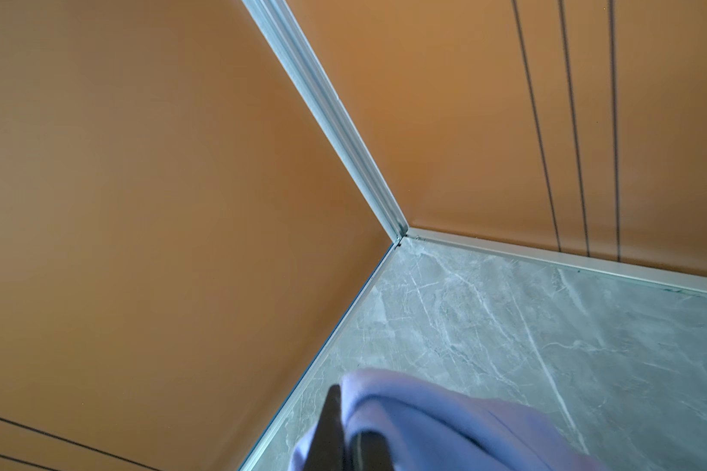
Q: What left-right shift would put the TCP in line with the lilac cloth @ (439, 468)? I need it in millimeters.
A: Roughly 27 mm to the right for the lilac cloth @ (439, 468).
